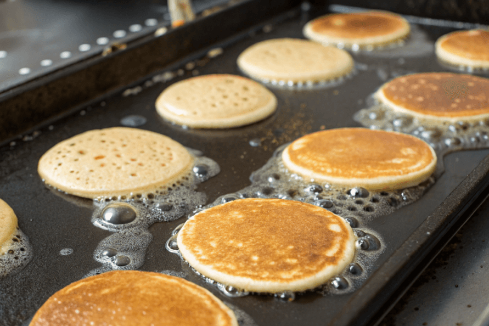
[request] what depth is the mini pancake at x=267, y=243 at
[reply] 43.8 cm
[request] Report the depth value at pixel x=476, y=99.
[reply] 57.9 cm
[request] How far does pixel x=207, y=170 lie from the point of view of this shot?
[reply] 52.6 cm
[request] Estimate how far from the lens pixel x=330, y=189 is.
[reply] 49.8 cm
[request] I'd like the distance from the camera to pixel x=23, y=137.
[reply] 56.2 cm
